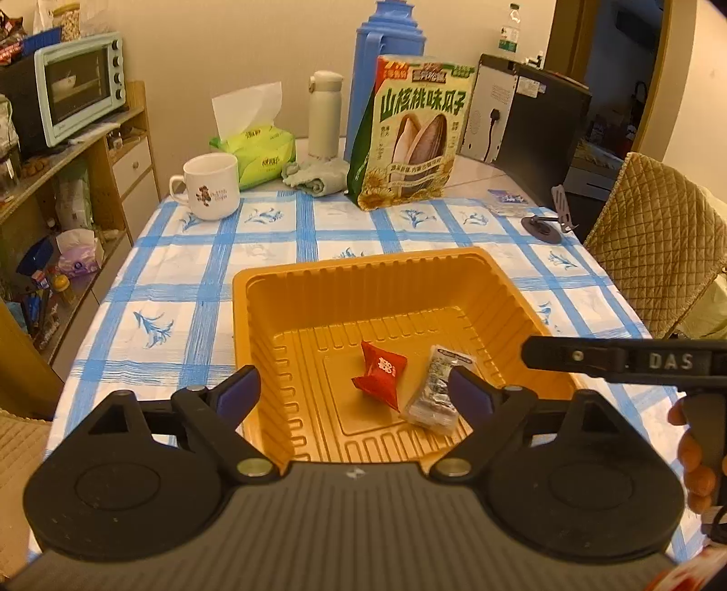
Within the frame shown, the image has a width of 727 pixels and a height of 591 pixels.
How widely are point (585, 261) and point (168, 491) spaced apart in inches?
25.64

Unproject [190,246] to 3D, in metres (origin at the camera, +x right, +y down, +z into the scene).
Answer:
(-0.230, -0.058, 0.432)

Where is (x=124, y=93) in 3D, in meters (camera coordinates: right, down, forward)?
(-0.838, -0.704, 0.867)

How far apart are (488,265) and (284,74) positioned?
1024 millimetres

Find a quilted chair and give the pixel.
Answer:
[659,246]

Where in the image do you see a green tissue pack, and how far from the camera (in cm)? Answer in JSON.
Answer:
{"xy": [254, 150], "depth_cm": 53.3}

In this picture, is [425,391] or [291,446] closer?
[291,446]

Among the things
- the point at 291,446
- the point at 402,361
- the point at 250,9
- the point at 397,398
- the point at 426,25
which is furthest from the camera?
the point at 426,25

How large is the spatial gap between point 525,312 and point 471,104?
1.080 metres

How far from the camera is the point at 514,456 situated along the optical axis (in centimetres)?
5.9

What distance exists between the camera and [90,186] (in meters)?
0.818

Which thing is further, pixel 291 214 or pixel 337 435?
pixel 291 214

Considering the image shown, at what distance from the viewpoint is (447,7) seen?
81.3cm

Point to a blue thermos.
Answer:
(369, 57)

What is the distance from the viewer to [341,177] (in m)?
0.556

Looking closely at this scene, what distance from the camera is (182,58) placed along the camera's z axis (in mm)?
875

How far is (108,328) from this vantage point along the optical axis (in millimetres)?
312

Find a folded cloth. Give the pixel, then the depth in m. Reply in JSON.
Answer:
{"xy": [313, 175], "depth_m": 0.534}

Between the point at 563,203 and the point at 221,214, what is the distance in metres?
0.584

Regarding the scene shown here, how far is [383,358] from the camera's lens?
0.301 metres

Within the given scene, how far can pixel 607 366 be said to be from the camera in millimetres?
120

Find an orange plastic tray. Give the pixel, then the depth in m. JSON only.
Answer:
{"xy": [272, 291], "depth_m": 0.315}

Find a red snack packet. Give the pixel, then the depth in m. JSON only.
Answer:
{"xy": [380, 375], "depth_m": 0.275}
